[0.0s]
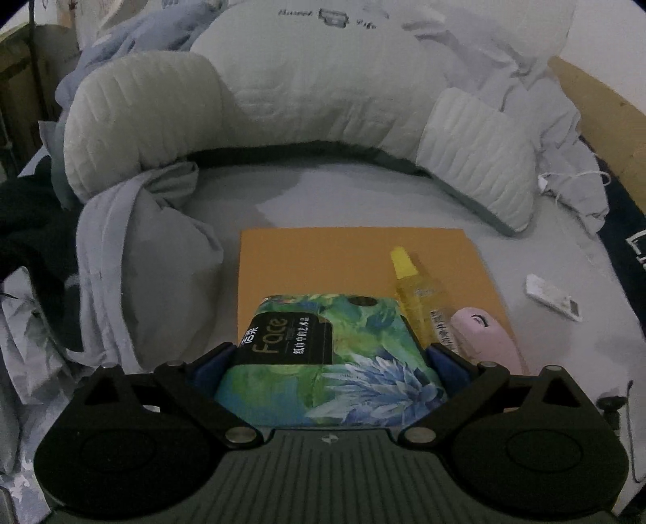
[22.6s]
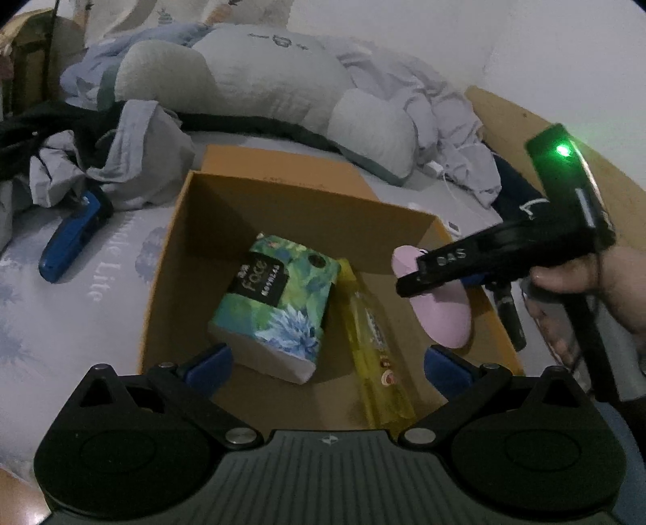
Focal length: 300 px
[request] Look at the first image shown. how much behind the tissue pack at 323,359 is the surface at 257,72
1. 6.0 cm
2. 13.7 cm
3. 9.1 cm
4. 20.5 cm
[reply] 4
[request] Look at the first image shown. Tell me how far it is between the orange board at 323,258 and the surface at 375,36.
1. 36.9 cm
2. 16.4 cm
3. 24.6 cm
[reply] 1
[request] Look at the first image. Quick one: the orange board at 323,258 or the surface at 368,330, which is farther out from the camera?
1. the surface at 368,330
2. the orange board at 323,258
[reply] 2
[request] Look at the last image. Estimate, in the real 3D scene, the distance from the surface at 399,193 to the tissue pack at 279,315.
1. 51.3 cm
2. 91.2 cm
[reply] 1
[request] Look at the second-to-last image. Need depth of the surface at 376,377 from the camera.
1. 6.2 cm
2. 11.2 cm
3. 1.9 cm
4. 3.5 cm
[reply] 2
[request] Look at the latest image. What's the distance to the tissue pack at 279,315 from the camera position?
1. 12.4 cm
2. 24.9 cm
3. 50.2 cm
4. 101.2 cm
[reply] 2
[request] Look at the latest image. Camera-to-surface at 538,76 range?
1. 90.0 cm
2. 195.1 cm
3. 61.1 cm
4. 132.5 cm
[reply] 1
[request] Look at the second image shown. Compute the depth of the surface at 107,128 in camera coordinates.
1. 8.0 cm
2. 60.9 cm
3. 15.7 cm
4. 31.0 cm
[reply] 4
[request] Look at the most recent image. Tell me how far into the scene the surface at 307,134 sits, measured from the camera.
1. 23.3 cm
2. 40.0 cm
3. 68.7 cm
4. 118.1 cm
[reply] 3
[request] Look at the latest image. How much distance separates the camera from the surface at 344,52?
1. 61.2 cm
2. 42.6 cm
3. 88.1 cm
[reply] 3
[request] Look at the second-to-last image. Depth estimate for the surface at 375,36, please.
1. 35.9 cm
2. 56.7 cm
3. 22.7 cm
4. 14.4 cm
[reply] 1
